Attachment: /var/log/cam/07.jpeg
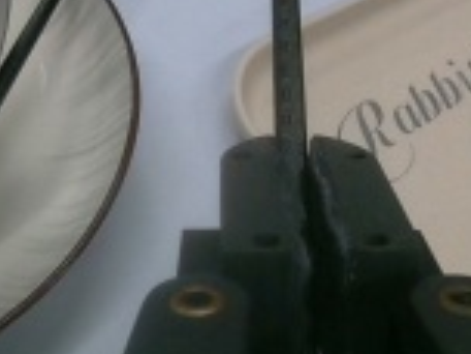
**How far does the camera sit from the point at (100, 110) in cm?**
Roughly 20.2cm.

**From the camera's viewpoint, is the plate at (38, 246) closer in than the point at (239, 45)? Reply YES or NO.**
YES.

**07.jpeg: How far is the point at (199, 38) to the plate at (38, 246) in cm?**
Roughly 11.1cm.

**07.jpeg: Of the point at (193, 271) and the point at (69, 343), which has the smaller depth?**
The point at (193, 271).

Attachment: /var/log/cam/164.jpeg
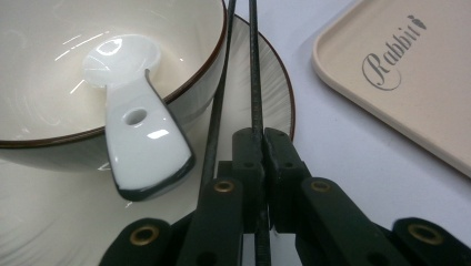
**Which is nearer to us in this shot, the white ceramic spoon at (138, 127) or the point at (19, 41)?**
The white ceramic spoon at (138, 127).

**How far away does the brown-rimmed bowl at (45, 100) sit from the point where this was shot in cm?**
Roughly 12.1cm.

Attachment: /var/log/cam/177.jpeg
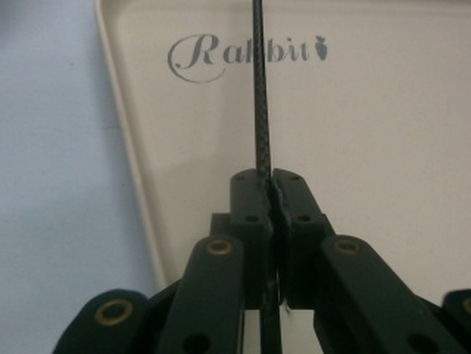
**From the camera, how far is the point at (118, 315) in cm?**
Roughly 5.7cm.

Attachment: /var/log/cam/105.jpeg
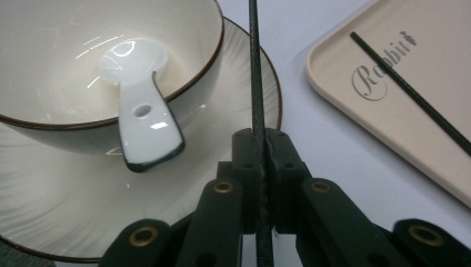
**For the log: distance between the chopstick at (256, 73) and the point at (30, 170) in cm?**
Roughly 14.2cm.

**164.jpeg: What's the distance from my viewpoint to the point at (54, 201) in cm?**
Roughly 12.2cm.

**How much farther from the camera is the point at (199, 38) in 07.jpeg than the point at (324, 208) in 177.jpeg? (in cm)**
10.7cm.

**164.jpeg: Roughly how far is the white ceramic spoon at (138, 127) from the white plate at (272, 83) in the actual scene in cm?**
Roughly 9.9cm.

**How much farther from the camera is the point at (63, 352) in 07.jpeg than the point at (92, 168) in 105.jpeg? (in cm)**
3.6cm.

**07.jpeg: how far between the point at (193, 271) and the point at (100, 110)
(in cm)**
Roughly 12.9cm.

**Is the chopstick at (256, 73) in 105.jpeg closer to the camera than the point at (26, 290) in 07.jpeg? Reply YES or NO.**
YES.

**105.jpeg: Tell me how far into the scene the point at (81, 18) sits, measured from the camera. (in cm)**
Roughly 14.3cm.

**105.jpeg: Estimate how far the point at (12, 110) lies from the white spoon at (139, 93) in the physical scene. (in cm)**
Roughly 7.5cm.

